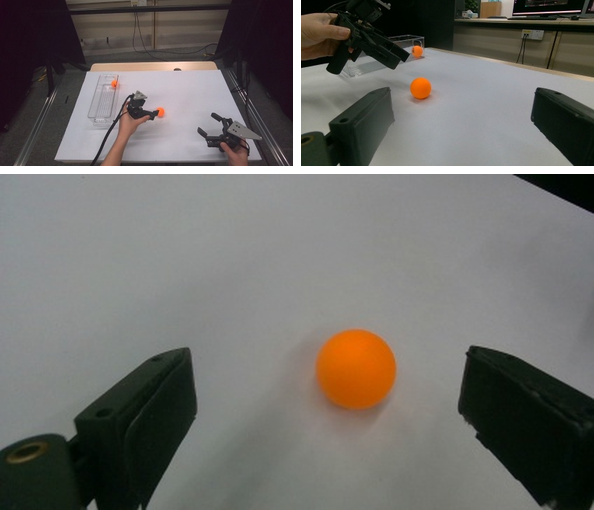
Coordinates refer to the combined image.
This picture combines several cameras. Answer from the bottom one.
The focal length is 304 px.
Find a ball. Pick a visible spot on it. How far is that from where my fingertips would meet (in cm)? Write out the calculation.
Where the fingertips would meet: at (324, 360), depth ≈ 11.2 cm
Ball: at (356, 367), depth ≈ 13.7 cm
Forward = object depth - fingertip depth = 13.7 - 11.2 = 2.5 cm
Right of the fingertips ≈ 1.7 cm
Down from the fingertips ≈ 0.5 cm
Straight-line distance = sqrt(forward^2 + right^2 + down^2) = sqrt(2.5^2 + 1.7^2 + 0.5^2) = 3.1 cm
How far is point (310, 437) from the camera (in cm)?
14.8
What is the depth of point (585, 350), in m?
0.217
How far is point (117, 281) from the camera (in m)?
0.182
